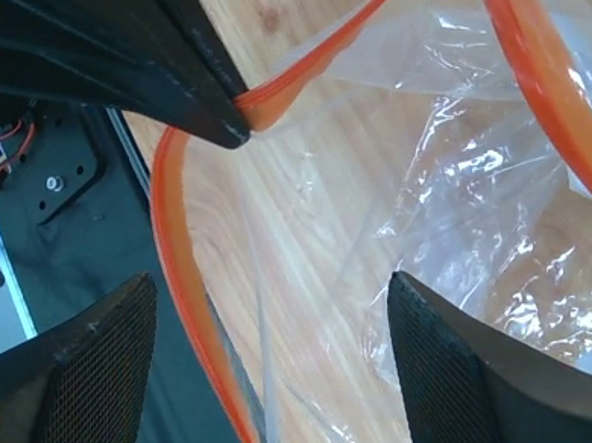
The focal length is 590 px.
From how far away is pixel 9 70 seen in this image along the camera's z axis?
0.136m

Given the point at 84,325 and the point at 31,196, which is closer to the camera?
the point at 84,325

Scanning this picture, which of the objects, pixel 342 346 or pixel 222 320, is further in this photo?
pixel 222 320

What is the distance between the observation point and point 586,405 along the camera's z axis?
0.068 m

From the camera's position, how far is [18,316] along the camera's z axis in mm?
402

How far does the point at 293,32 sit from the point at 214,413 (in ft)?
0.714

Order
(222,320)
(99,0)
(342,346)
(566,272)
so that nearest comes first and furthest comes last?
(99,0), (566,272), (342,346), (222,320)

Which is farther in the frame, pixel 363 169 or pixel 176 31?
pixel 363 169

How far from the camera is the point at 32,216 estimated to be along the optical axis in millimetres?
400

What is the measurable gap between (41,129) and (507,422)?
0.393m

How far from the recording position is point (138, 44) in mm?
113

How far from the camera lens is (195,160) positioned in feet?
1.150

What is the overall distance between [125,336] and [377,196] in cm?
20.0

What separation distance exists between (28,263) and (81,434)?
344 millimetres

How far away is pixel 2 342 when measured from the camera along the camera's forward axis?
410mm

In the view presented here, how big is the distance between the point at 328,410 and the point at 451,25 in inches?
7.94

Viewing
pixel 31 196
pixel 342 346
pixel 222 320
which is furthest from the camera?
pixel 31 196

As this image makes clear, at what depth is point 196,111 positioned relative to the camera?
13.4 centimetres

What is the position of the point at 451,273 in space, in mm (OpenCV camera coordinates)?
(73, 24, 280)

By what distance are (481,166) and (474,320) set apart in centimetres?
18.4

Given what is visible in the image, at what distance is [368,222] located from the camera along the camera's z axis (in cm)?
30.0

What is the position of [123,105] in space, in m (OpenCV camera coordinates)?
(-0.043, -0.029, 0.143)

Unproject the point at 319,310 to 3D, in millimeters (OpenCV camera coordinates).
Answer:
(12, 46, 309)
